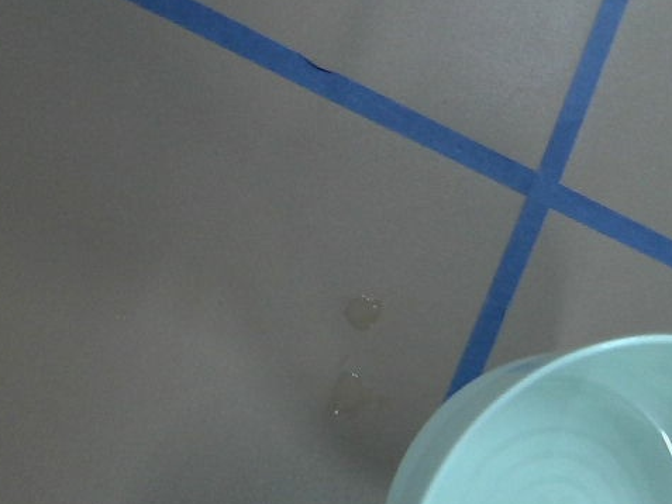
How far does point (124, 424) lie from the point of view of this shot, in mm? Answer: About 219 millimeters
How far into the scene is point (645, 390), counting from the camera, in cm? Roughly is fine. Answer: About 20 centimeters
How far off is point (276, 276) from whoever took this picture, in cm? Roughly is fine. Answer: About 23 centimeters
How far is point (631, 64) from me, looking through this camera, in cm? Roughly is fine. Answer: About 25 centimeters
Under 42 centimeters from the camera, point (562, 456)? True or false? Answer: True
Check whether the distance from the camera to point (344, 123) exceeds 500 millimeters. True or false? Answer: False
